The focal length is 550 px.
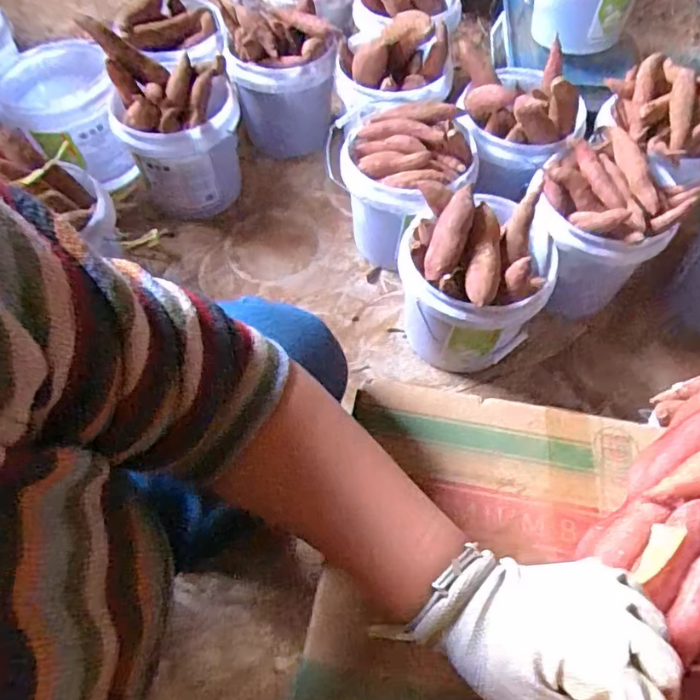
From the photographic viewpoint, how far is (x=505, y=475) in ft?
1.505

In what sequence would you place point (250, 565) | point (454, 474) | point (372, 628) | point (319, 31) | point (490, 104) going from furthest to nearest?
point (319, 31)
point (490, 104)
point (250, 565)
point (454, 474)
point (372, 628)

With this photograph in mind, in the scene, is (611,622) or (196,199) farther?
(196,199)

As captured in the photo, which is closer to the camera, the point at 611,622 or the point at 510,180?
the point at 611,622

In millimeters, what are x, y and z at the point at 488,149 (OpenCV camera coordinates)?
(222, -321, 877)

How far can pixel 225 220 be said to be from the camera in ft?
3.439

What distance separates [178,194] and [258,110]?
25.3 cm

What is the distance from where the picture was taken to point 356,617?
1.340 ft

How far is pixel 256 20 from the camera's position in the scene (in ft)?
3.148

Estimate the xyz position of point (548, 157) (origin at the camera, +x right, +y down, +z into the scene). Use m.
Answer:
(0.311, -0.301, 0.857)

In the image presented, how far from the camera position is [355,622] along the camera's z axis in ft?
1.332

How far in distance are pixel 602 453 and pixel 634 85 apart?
71.1cm

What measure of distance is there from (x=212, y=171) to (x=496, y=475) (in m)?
0.737

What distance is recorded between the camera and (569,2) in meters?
1.018

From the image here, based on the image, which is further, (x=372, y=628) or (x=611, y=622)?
(x=372, y=628)

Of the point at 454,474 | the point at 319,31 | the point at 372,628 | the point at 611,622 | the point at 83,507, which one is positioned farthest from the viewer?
the point at 319,31

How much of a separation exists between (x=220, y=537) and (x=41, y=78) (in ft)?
3.064

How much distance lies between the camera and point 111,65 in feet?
3.033

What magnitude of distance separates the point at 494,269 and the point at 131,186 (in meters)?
0.750

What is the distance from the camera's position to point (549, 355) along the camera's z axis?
2.896 ft

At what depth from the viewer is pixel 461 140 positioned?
2.682ft

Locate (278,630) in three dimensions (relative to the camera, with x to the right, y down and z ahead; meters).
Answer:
(-0.090, 0.351, 0.687)

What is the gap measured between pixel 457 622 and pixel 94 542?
0.188 m
